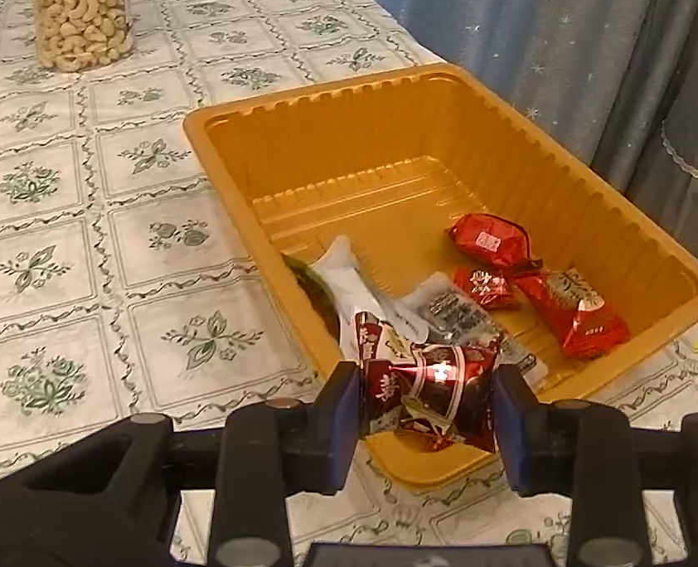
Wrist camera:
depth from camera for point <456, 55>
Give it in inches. 40.4
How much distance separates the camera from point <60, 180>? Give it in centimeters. 40.4
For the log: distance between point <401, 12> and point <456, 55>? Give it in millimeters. 126
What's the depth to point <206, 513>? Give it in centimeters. 25.3
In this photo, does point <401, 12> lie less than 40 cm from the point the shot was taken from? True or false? False.
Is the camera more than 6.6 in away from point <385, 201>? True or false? True.
